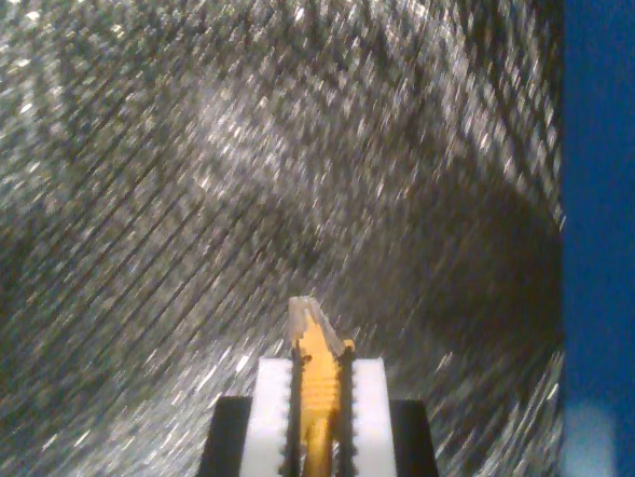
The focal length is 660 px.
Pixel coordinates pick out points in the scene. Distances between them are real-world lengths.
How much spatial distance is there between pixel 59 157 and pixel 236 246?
3.29 inches

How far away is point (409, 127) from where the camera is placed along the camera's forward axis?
31.5 centimetres

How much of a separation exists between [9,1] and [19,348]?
143 mm

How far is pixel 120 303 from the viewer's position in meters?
0.290

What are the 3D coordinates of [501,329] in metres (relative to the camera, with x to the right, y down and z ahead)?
(0.094, 0.046, 0.335)

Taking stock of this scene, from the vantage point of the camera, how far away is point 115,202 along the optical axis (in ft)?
0.942

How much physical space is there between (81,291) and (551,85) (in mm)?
245

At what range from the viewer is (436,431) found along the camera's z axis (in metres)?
0.329

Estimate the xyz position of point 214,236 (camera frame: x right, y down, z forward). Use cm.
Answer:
(-4.7, -0.1, 29.7)

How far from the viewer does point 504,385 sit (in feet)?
1.106

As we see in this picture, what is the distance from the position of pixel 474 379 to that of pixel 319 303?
3.59 inches

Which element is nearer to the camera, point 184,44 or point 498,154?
point 184,44

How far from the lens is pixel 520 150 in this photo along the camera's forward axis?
330 mm

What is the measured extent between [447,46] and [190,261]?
0.522ft

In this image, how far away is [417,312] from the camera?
1.060 ft

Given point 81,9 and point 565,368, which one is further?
point 565,368

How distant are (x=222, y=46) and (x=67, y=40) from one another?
6.4 cm

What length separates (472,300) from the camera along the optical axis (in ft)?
1.082

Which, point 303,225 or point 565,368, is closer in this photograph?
point 303,225

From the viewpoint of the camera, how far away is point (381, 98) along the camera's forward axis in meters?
0.311

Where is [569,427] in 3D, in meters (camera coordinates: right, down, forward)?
(0.133, 0.100, 0.348)
